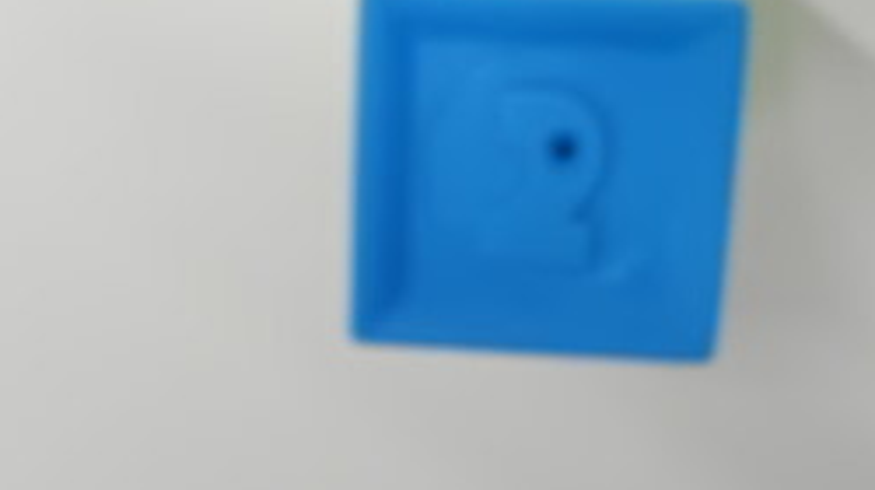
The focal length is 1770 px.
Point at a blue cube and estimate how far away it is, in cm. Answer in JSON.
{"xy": [554, 36], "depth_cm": 23.9}
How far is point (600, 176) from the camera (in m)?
0.244
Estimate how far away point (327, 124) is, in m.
0.351
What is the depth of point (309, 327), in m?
0.363
